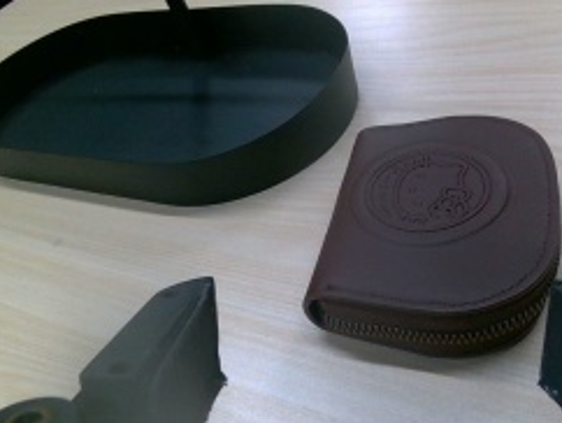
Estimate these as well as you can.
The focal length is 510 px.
Teleop here, how wide is the brown zip pouch so I can set the jaws, in inches? Return JSON.
Answer:
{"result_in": 3.3}
What's the distance to the brown zip pouch from the camera position, in inches? Return JSON.
Answer:
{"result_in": 6.7}
depth of the black oval metal tray
Give it in inches. Return JSON.
Answer:
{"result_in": 13.1}
